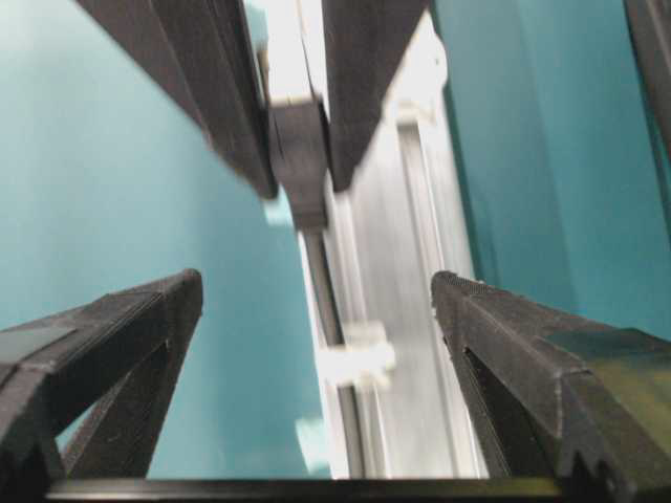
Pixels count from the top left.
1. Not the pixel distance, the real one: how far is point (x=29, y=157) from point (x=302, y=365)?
About 0.14 m, straight-line.
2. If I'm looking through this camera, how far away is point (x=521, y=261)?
Close to 0.27 m.
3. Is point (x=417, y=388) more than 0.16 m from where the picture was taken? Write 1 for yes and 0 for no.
1
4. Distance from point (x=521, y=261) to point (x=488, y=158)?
Looks like 0.04 m.
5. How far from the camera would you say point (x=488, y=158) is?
0.28 m.
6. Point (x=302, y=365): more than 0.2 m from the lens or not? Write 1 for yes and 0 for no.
1
